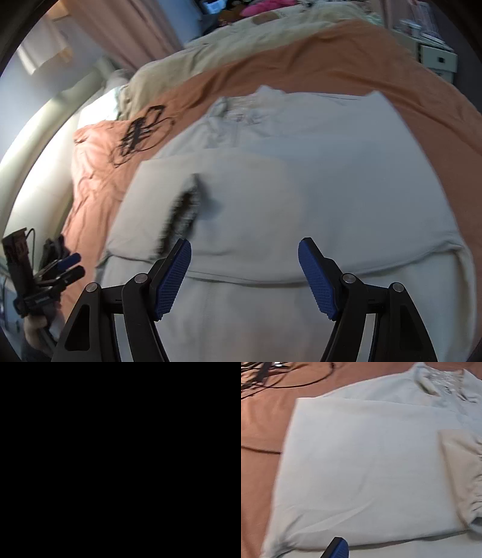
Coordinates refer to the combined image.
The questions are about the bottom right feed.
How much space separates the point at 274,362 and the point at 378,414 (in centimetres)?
40.6

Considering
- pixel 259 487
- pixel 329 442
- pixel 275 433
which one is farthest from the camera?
pixel 275 433

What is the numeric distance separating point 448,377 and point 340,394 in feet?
0.92

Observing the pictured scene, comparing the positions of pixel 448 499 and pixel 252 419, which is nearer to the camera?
pixel 448 499

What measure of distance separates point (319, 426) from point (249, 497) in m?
0.16

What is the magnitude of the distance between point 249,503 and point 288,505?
0.07 meters

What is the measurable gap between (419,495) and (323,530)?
0.12 m

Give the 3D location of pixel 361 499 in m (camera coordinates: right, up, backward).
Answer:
(0.000, -0.046, -0.243)

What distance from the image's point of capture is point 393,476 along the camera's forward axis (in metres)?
0.27

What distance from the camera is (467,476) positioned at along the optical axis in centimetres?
23.9

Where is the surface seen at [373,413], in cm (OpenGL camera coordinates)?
(1.8, 8.2, -35.9)

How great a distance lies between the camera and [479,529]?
0.20 m

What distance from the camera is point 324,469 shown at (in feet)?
0.91

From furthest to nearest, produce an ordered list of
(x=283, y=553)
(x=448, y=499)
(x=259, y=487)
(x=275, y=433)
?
(x=275, y=433) > (x=259, y=487) > (x=448, y=499) > (x=283, y=553)

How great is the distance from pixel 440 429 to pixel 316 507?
230 millimetres

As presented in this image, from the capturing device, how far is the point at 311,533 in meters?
0.21

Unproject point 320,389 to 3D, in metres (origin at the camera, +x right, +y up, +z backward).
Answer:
(-0.101, 0.162, -0.455)

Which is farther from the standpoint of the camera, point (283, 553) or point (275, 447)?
point (275, 447)

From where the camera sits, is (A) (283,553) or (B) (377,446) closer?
(A) (283,553)

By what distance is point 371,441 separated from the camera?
12.22 inches

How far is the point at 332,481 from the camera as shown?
26.3 centimetres

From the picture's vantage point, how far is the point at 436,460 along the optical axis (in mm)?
280

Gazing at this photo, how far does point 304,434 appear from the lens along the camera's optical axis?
0.33 metres
